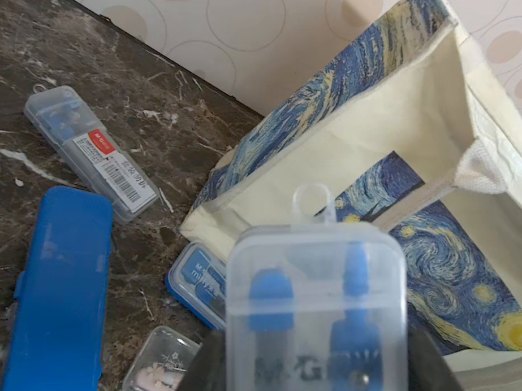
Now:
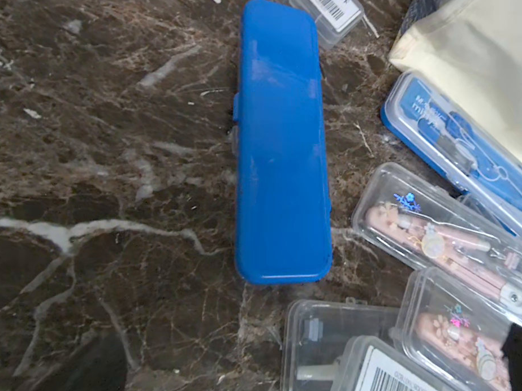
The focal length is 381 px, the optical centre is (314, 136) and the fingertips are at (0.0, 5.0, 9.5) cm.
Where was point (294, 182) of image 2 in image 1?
[65, 353]
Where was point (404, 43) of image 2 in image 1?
[193, 218]
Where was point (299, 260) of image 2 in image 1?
out of view
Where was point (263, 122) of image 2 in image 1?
[43, 298]
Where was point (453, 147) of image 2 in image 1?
[224, 305]
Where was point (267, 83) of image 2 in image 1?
[55, 260]
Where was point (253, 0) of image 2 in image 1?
[55, 186]
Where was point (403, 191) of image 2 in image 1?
[170, 351]
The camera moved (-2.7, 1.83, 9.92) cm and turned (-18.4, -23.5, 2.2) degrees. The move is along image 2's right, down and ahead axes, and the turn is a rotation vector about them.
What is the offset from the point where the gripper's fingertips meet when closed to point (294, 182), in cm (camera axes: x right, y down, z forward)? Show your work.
Match in image 1: (65, 353)
Lens distortion: small, but non-square pixels can throw off triangulation
Depth by eye ≈ 20.7 cm
Right of the camera = (x - centre x) · depth / focal length = (294 - 314) · 20.7 / 381 = -1.1 cm
Down from the camera = (y - centre y) · depth / focal length = (182 - 136) · 20.7 / 381 = 2.5 cm
Offset = (right, down, depth) - fingertips = (-1.1, 2.5, 20.7) - (0.0, 5.0, 9.5) = (-1.1, -2.5, 11.2) cm
Between the fingers? no
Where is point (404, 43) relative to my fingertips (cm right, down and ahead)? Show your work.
Match in image 1: (193, 218)
Lens distortion: small, but non-square pixels can throw off triangulation
Depth by eye ≈ 29.0 cm
Right of the camera ≈ 6.9 cm
Down from the camera ≈ -6.7 cm
Offset = (right, down, depth) - fingertips = (6.9, -6.7, 29.0) - (0.0, 5.0, 9.5) = (6.9, -11.7, 19.5) cm
Between the fingers? no
